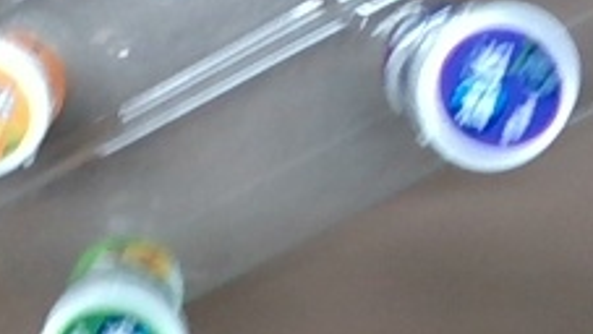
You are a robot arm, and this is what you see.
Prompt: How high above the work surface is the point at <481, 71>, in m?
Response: 0.234 meters

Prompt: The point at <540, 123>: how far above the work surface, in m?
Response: 0.234 meters

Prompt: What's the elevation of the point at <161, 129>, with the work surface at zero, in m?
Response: 0.000 meters

